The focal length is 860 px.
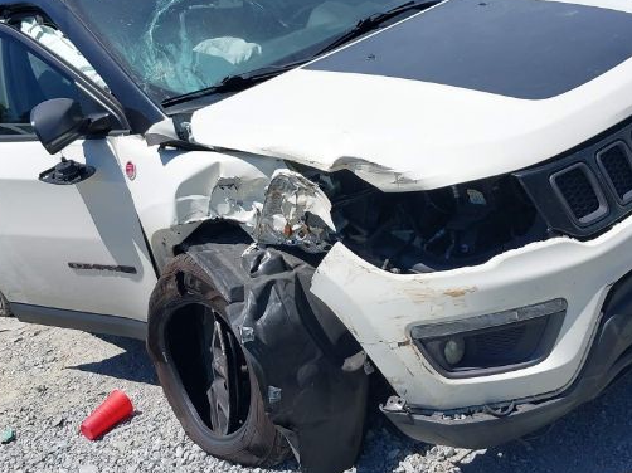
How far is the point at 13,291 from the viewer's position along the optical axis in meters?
4.31

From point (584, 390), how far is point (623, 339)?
19 cm

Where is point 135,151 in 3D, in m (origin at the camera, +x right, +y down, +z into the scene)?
(-0.67, -0.32, 3.18)

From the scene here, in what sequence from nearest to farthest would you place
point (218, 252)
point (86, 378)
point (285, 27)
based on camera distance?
point (218, 252) < point (285, 27) < point (86, 378)

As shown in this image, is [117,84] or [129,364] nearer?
[117,84]

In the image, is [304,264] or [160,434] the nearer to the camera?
[304,264]

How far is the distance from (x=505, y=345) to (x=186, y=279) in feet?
3.82

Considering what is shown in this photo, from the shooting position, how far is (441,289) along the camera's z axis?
2.45m

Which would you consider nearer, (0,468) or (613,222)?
(613,222)

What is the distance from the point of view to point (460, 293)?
7.99 ft

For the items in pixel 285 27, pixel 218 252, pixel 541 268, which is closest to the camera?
pixel 541 268

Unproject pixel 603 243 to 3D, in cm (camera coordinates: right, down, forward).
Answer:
(82, 2, 246)

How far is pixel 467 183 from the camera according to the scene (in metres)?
2.43

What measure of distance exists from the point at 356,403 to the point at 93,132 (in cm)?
144

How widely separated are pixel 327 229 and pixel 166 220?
0.72m

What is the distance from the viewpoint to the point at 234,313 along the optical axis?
2.79 metres

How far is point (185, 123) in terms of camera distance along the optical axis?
10.0 ft

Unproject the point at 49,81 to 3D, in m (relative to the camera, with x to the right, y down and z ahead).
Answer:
(-1.15, -0.67, 3.66)

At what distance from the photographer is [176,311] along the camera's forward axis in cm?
335

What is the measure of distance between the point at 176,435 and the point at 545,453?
1536 mm

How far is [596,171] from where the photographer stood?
2.51m

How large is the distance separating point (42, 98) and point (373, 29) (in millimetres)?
1475

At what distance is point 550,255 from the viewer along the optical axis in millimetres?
2426
